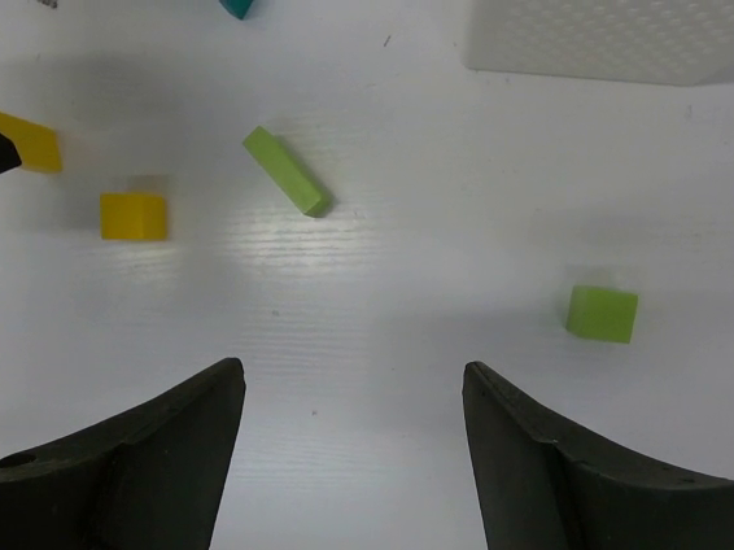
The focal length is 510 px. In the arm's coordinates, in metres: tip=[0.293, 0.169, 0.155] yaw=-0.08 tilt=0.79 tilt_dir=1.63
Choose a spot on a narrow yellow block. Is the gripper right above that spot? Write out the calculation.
Narrow yellow block: pixel (35, 142)
Going straight down, the gripper lands at: (397, 318)
Error right in the picture ≈ -0.200 m
Error up in the picture ≈ 0.098 m
Picture right, in the arm's axes = (cos(yaw), sin(yaw)) = (cos(-0.08), sin(-0.08)) = (0.997, -0.080)
Picture up, in the arm's axes = (-sin(yaw), cos(yaw)) = (0.080, 0.997)
Move = error right × picture right + error up × picture up = -0.200 × (0.997, -0.080) + 0.098 × (0.080, 0.997) = (-0.192, 0.114) m
Goal = tip + move = (0.293, 0.169) + (-0.192, 0.114) = (0.101, 0.283) m
Length of the move = √((-0.192)² + 0.114²) = 0.223 m
Lined up (within 0.02 m)? 0.223 ≥ 0.02, so no
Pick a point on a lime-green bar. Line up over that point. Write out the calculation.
Lime-green bar: pixel (265, 148)
Going straight down, the gripper lands at: (397, 318)
Error right in the picture ≈ -0.066 m
Error up in the picture ≈ 0.090 m
Picture right, in the arm's axes = (cos(yaw), sin(yaw)) = (cos(-0.08), sin(-0.08)) = (0.997, -0.080)
Picture up, in the arm's axes = (-sin(yaw), cos(yaw)) = (0.080, 0.997)
Move = error right × picture right + error up × picture up = -0.066 × (0.997, -0.080) + 0.090 × (0.080, 0.997) = (-0.059, 0.095) m
Goal = tip + move = (0.293, 0.169) + (-0.059, 0.095) = (0.234, 0.264) m
Length of the move = √((-0.059)² + 0.095²) = 0.112 m
Lined up already (within 0.02 m)? 0.112 ≥ 0.02, so no
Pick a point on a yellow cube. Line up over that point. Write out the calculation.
Yellow cube: pixel (132, 214)
Going straight down, the gripper lands at: (397, 318)
Error right in the picture ≈ -0.140 m
Error up in the picture ≈ 0.057 m
Picture right, in the arm's axes = (cos(yaw), sin(yaw)) = (cos(-0.08), sin(-0.08)) = (0.997, -0.080)
Picture up, in the arm's axes = (-sin(yaw), cos(yaw)) = (0.080, 0.997)
Move = error right × picture right + error up × picture up = -0.140 × (0.997, -0.080) + 0.057 × (0.080, 0.997) = (-0.135, 0.068) m
Goal = tip + move = (0.293, 0.169) + (-0.135, 0.068) = (0.158, 0.237) m
Length of the move = √((-0.135)² + 0.068²) = 0.151 m
Lined up already (within 0.02 m)? 0.151 ≥ 0.02, so no
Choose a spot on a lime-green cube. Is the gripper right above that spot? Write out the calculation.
Lime-green cube: pixel (602, 314)
Going straight down, the gripper lands at: (397, 318)
Error right in the picture ≈ 0.104 m
Error up in the picture ≈ 0.006 m
Picture right, in the arm's axes = (cos(yaw), sin(yaw)) = (cos(-0.08), sin(-0.08)) = (0.997, -0.080)
Picture up, in the arm's axes = (-sin(yaw), cos(yaw)) = (0.080, 0.997)
Move = error right × picture right + error up × picture up = 0.104 × (0.997, -0.080) + 0.006 × (0.080, 0.997) = (0.104, -0.002) m
Goal = tip + move = (0.293, 0.169) + (0.104, -0.002) = (0.397, 0.167) m
Length of the move = √(0.104² + (-0.002)²) = 0.104 m
Lined up (within 0.02 m)? 0.104 ≥ 0.02, so no
